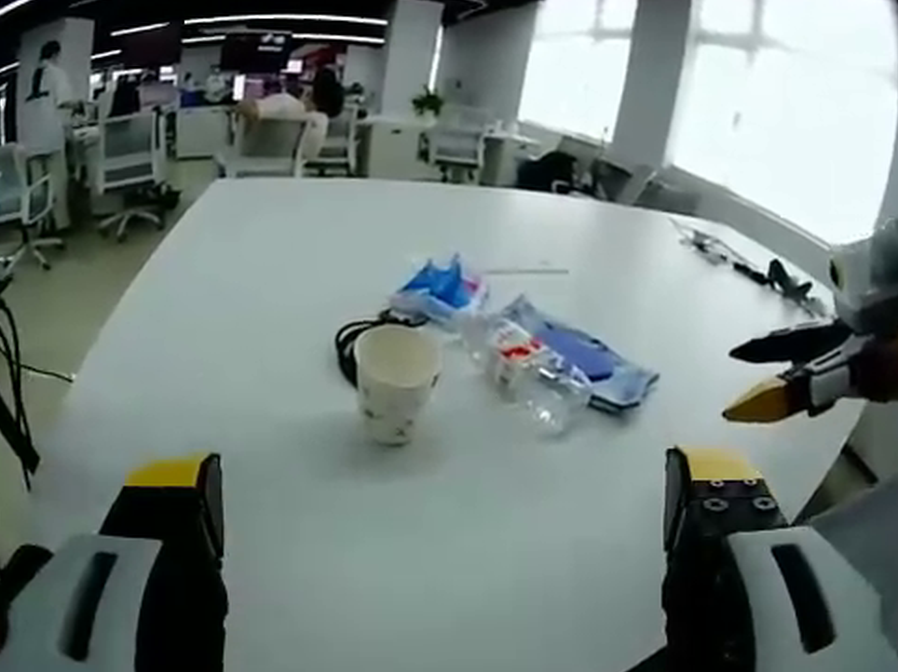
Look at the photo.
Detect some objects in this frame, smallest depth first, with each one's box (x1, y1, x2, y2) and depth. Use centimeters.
white paper cup: [354, 324, 442, 445], 31.0 cm
clear plastic bottle: [458, 316, 591, 437], 36.2 cm
blue tissue pack: [499, 296, 658, 411], 40.4 cm
black coiled cable: [333, 309, 427, 387], 43.1 cm
blue tissue pack: [389, 253, 488, 329], 49.9 cm
white office chair: [91, 112, 166, 242], 199.1 cm
black monitor: [117, 22, 183, 69], 229.0 cm
black monitor: [220, 32, 293, 74], 266.4 cm
white office chair: [306, 106, 358, 177], 299.2 cm
white office chair: [425, 108, 486, 182], 332.4 cm
green potted plant: [412, 86, 443, 119], 344.8 cm

